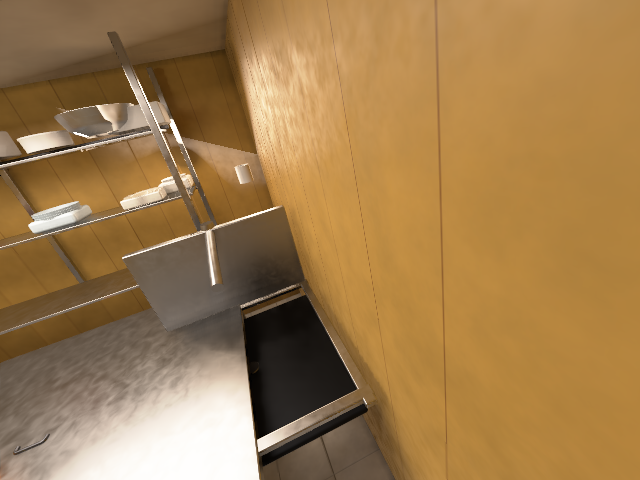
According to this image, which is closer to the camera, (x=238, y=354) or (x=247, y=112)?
(x=238, y=354)

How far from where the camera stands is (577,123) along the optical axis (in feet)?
0.70

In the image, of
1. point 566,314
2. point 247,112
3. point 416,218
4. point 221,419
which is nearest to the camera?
point 566,314

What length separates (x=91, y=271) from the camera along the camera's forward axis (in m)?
2.38

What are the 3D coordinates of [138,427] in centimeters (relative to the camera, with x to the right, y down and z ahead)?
(-74.2, 76.6, 109.7)

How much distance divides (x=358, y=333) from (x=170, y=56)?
2.35m

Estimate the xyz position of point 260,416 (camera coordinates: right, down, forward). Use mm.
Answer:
(-252, 747, 1137)

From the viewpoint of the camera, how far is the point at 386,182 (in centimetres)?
51.4

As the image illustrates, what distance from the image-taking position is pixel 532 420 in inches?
14.37

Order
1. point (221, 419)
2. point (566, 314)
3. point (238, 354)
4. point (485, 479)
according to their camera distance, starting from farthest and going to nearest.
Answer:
point (238, 354) → point (221, 419) → point (485, 479) → point (566, 314)

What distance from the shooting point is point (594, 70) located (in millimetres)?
194

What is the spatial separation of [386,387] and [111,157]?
8.333 ft

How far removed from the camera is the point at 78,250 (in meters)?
2.29

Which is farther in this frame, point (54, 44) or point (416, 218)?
point (54, 44)

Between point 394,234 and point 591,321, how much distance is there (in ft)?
1.08

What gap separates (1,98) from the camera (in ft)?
6.02

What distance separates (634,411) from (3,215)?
10.736 feet

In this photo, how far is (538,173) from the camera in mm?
252

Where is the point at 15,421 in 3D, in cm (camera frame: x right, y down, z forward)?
(-143.3, 85.4, 126.4)

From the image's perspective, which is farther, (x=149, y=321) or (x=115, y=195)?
(x=115, y=195)

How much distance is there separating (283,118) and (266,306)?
2401 millimetres

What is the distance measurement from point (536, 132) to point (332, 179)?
22.87 inches

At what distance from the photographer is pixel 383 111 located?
0.45m
